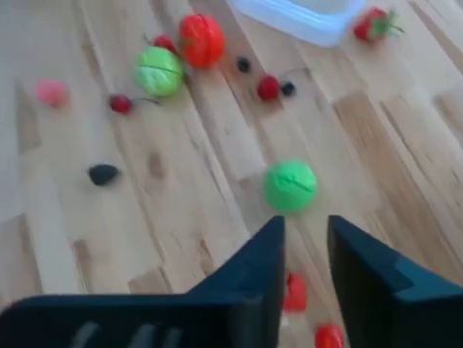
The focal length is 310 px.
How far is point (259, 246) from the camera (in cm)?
8.0
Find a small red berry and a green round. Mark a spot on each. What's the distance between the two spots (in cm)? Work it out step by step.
Small red berry: at (268, 87), depth ≈ 32.8 cm
Green round: at (159, 73), depth ≈ 32.5 cm
Offset in the image plane ≈ 11.5 cm
Depth offset = 32.8 - 32.5 = 0.3 cm
Straight-line distance = sqrt(offset in the image plane^2 + depth offset^2) = sqrt(11.5^2 + 0.3^2) = 11.5 cm
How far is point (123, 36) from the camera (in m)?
0.389
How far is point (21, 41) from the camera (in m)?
0.408
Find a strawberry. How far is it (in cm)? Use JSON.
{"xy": [375, 25], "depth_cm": 32.4}
